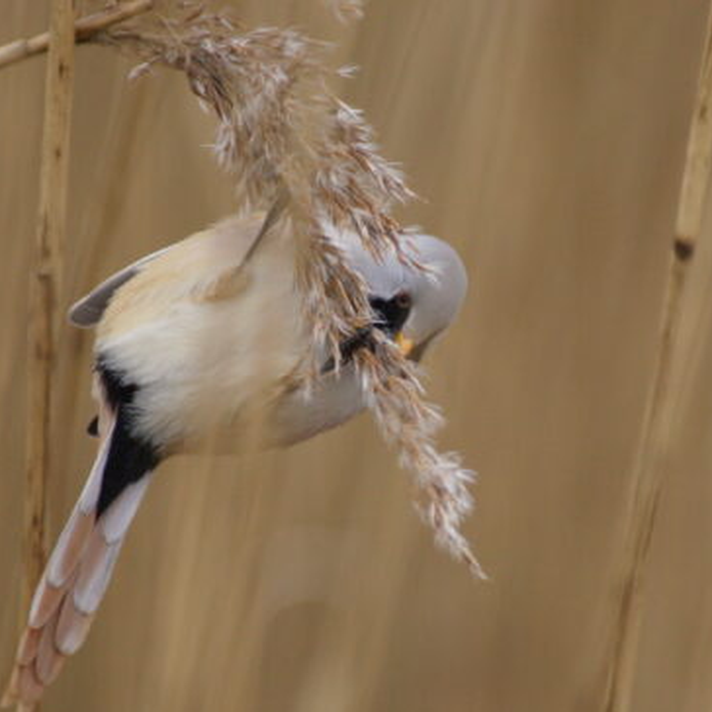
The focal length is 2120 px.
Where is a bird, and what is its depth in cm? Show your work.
Position in the image: (210, 388)
Endpoints: (6, 705), (405, 231)
Size in pixels = √((405 − 6)² + (705 − 231)²) = 620 px
True size ≈ 14.3 cm
Distance from the camera = focal length × true size / size in pixels = 2120 × 14.3 / 620 = 48.9 cm
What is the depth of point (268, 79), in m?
0.484
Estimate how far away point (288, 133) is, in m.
0.481
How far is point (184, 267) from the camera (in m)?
0.494
